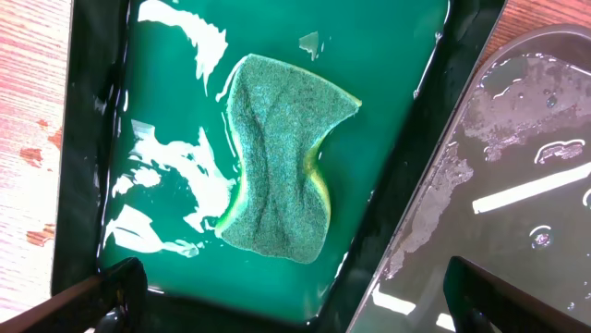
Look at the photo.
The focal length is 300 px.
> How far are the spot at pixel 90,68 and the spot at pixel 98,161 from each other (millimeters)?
58 millimeters
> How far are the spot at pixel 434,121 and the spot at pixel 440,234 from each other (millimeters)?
94 millimeters
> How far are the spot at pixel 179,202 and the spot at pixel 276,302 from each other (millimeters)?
106 millimeters
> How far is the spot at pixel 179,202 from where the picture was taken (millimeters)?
204 millimeters
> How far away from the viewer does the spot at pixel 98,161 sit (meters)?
0.182 meters
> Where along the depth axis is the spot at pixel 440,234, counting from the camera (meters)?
0.215 meters
